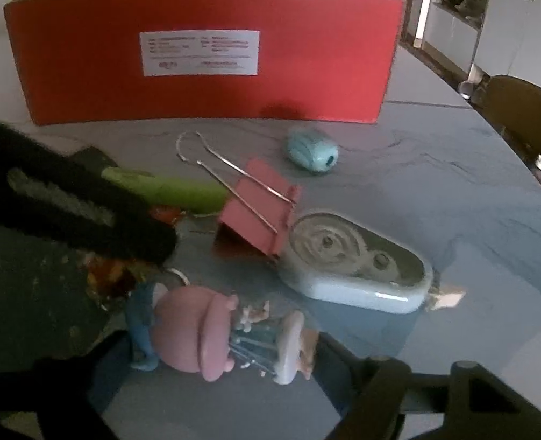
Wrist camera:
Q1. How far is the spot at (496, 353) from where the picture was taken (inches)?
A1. 6.8 inches

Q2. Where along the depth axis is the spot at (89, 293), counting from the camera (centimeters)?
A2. 17.9 centimeters

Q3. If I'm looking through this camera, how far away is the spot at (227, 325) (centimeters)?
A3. 12.9 centimeters

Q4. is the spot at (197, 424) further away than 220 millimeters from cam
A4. no

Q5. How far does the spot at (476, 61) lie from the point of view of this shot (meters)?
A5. 2.200 meters

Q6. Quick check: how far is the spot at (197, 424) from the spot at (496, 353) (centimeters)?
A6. 14.9 centimeters

